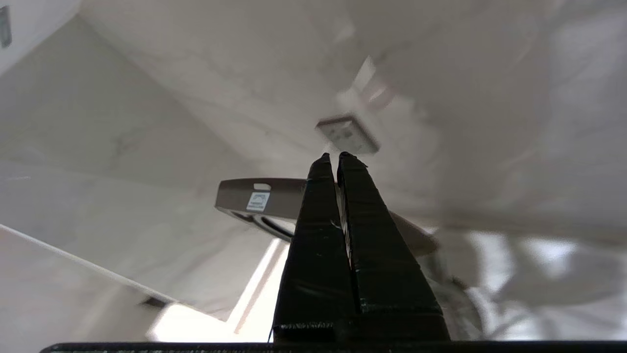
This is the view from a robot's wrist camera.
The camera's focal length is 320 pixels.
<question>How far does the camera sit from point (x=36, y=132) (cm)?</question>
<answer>Point (x=36, y=132) sits about 58.6 centimeters away.</answer>
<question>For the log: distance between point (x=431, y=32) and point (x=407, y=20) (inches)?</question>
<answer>Estimated: 1.0 inches.</answer>
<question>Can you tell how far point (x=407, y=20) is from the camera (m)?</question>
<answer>Looks like 0.301 meters.</answer>
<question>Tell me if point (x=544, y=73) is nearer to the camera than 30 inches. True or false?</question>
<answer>true</answer>
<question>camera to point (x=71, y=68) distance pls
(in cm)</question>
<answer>Roughly 61.6 centimeters from the viewpoint.</answer>
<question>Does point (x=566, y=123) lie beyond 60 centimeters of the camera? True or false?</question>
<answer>false</answer>
